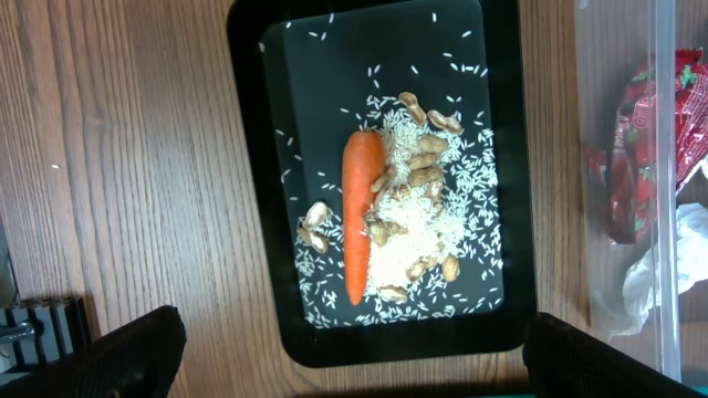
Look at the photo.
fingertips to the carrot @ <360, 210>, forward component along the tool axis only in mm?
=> Approx. 161 mm
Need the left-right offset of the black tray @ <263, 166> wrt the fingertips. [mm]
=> Left 71 mm
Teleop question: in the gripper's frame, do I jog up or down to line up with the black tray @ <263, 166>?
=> Down
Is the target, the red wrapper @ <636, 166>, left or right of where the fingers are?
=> Right
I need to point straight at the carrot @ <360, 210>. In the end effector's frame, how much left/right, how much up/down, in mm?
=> Right 4 mm / down 50 mm
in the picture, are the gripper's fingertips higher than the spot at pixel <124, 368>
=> Yes
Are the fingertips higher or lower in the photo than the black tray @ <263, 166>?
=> Lower
